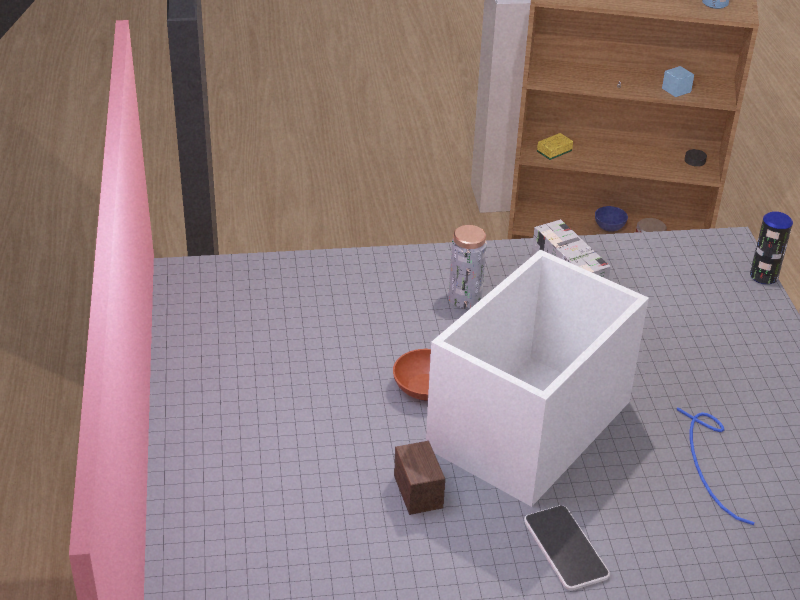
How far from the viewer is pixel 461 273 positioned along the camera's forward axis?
7.546 feet

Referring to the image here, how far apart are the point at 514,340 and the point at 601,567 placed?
0.435 metres

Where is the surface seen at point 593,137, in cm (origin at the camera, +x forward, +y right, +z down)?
(371.3, 54.9, -46.1)

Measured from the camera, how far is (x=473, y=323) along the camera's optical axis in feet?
6.569

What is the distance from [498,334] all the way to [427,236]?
6.823 feet

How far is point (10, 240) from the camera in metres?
4.079

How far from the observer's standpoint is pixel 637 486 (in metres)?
2.021

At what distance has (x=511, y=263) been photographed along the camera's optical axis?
2.466m

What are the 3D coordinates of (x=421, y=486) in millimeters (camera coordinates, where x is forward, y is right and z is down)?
(1928, 32, 275)

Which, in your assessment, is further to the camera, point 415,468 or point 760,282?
point 760,282

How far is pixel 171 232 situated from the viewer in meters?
4.137

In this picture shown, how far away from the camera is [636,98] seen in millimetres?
3442

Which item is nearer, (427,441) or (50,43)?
(427,441)

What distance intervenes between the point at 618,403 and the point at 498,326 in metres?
0.239

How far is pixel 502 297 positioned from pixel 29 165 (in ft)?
9.160

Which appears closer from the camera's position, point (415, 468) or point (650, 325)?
point (415, 468)

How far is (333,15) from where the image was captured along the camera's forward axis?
5.367 meters

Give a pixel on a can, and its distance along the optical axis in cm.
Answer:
[771,247], 238.1 cm
